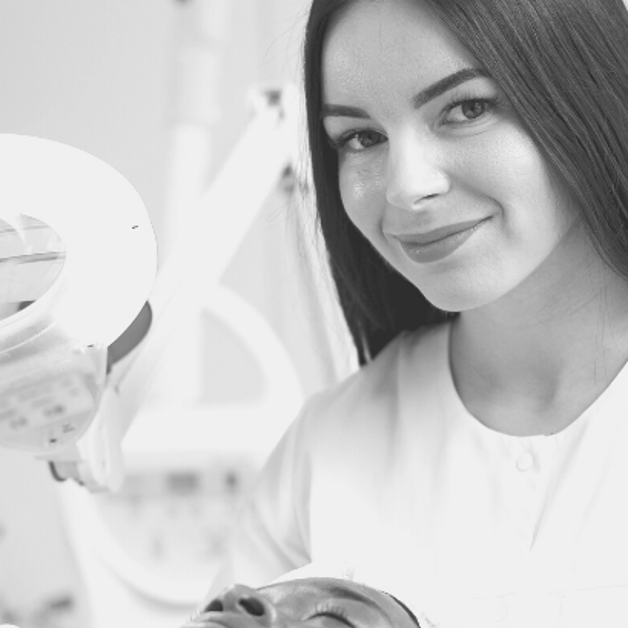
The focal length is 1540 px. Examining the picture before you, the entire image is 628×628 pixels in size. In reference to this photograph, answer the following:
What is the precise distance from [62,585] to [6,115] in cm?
87

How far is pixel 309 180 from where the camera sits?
5.19 ft

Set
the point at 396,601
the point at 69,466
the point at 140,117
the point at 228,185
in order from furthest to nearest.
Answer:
the point at 140,117 → the point at 228,185 → the point at 69,466 → the point at 396,601

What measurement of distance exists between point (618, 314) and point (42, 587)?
65.5 inches

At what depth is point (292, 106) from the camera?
1.56 m

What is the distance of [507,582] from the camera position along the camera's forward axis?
4.09ft

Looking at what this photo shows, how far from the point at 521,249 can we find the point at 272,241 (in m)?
1.21

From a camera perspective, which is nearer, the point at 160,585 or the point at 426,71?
the point at 426,71

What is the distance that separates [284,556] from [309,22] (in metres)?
0.49

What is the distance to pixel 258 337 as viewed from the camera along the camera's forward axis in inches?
71.6

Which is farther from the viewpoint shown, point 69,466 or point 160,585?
point 160,585

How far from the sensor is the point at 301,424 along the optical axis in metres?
1.50

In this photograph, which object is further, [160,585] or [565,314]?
[160,585]

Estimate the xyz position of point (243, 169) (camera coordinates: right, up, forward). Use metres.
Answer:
(-0.07, 0.14, 1.49)

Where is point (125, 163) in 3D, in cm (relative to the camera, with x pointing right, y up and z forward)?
(-32, 25, 261)

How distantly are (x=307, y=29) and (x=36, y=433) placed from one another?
1.40 ft

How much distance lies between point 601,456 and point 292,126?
494mm

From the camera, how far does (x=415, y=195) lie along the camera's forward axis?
117cm

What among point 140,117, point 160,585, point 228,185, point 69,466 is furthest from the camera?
point 140,117

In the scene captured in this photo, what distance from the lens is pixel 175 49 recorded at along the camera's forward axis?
1.82 meters

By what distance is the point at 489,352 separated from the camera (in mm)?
1395

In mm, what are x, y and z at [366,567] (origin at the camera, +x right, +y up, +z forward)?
(45, -217, 1313)

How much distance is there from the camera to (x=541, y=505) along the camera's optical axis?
1277mm
